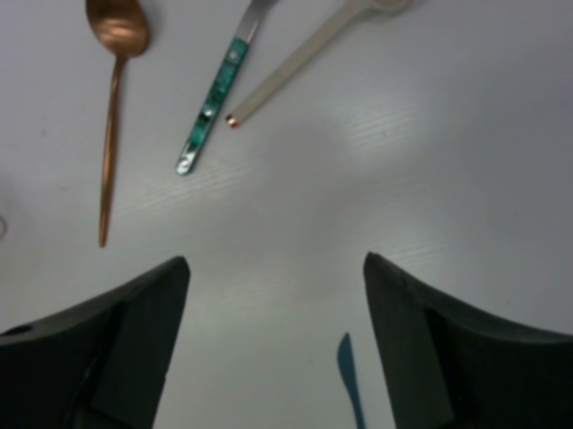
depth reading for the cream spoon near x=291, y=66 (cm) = 26
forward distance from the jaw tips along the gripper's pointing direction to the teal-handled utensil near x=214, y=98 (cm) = 17
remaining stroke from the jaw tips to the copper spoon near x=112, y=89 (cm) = 18
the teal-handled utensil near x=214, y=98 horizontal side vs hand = left
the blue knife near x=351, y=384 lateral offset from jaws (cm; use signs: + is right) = 6
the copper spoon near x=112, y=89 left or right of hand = left
